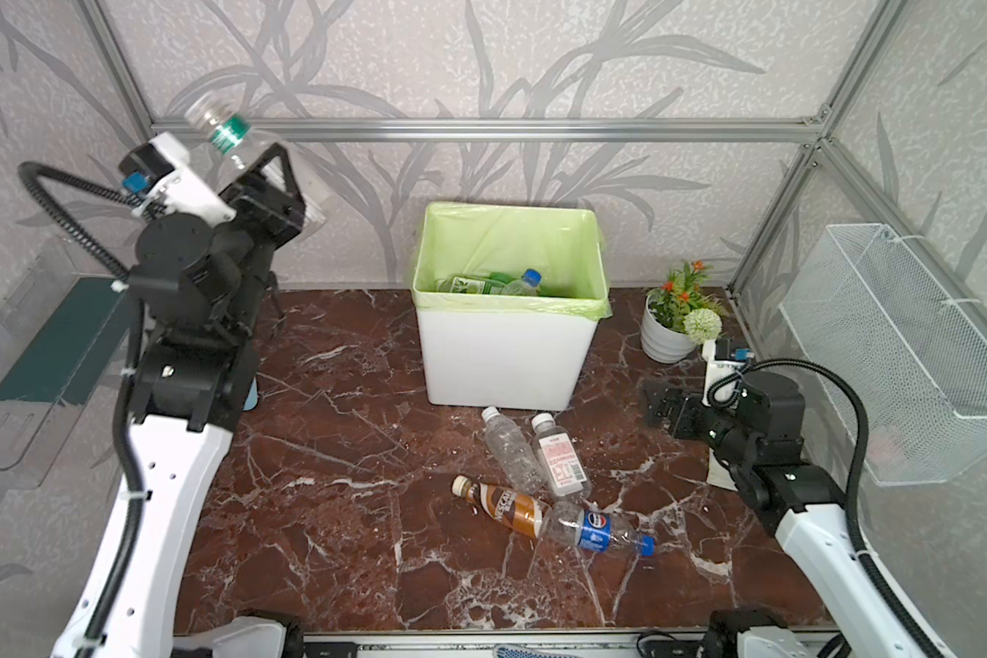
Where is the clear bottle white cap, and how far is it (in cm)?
(518, 460), 95.9 cm
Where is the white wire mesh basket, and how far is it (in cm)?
(939, 412), 62.0 cm
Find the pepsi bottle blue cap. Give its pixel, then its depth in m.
(582, 528), 0.829 m
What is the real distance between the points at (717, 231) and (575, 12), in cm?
58.4
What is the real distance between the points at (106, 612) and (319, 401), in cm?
68.5
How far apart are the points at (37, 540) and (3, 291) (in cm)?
34.0
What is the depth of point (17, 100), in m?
0.708
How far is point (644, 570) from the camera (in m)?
0.843
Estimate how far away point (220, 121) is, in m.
0.534
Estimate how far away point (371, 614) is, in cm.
80.1
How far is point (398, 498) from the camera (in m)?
0.921
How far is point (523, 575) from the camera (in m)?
0.838
